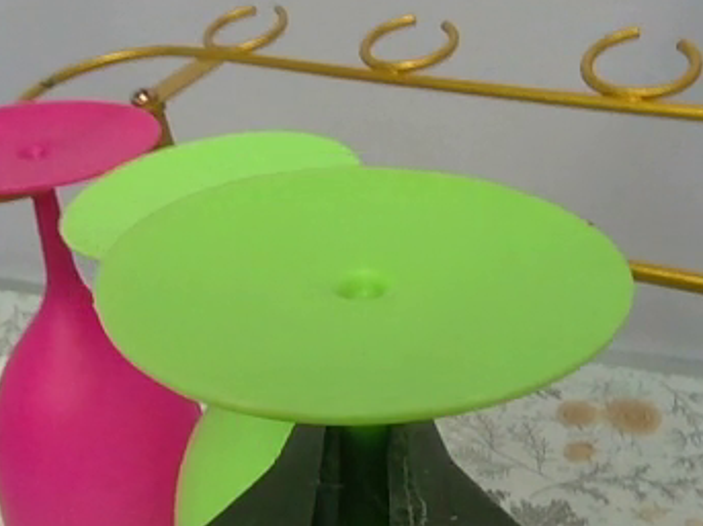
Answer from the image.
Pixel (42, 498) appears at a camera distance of 26.9 centimetres.
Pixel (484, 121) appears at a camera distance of 59.9 centimetres.
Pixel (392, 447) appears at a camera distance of 11.8 centimetres.
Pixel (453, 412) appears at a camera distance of 8.9 centimetres.
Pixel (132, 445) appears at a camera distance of 26.9 centimetres.
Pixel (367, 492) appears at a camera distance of 11.7 centimetres.
